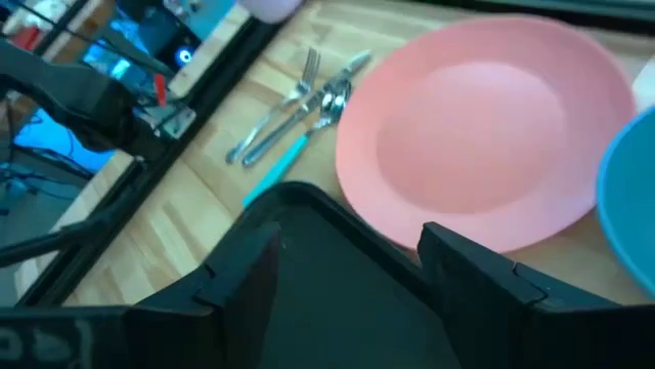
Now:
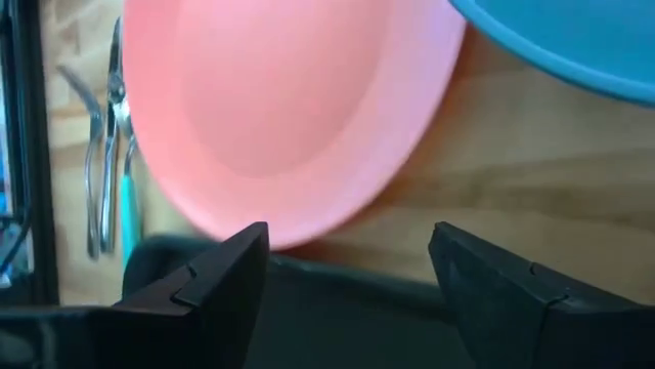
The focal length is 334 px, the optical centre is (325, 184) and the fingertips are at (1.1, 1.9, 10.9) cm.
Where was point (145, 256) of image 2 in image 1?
[277, 191]
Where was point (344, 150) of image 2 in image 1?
[475, 223]
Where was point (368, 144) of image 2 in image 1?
[493, 230]
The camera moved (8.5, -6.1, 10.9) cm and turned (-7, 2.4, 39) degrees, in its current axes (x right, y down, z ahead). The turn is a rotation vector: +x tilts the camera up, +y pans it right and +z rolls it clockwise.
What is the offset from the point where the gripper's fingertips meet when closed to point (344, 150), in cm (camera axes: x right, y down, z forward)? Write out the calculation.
Match in image 1: (475, 223)
Lens distortion: small
With the camera's turn undone = (475, 223) rotated by (7, -2.4, -39) degrees = (439, 87)
Parallax in x = 439 - 344 = 95 px
Pixels from centre = 439 - 325 = 114 px
Depth = (focal length · move right - pixels from centre · move ahead) / parallax = (334 · 8.5 - 114 · 10.9) / 95 = (2839 - 1242.6) / 95 = 1596.4 / 95 = 16.8 cm
Right of the camera = (x - centre x) · depth / focal length = (344 - 325) · 16.8 / 334 = 1.0 cm
Down from the camera = (y - centre y) · depth / focal length = (150 - 184) · 16.8 / 334 = -1.7 cm
From the fingertips = (right, down, depth) - fingertips = (1.0, -1.7, 16.8) - (1.1, 1.9, 10.9) = (-0.1, -3.6, 5.9) cm
Would closing now pinch that exact spot? no
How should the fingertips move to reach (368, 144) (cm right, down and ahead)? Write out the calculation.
Match in image 1: (493, 230)
Lens distortion: small
With the camera's turn undone = (493, 230) rotated by (7, -2.4, -39) degrees = (457, 81)
Parallax in x = 457 - 368 = 89 px
Pixels from centre = 457 - 325 = 132 px
Depth = (focal length · move right - pixels from centre · move ahead) / parallax = (334 · 8.5 - 132 · 10.9) / 89 = (2839 - 1438.8) / 89 = 1400.2 / 89 = 15.7 cm
Right of the camera = (x - centre x) · depth / focal length = (368 - 325) · 15.7 / 334 = 2.0 cm
Down from the camera = (y - centre y) · depth / focal length = (144 - 184) · 15.7 / 334 = -1.9 cm
From the fingertips = (right, down, depth) - fingertips = (2.0, -1.9, 15.7) - (1.1, 1.9, 10.9) = (0.9, -3.8, 4.8) cm
Would closing now pinch that exact spot? no
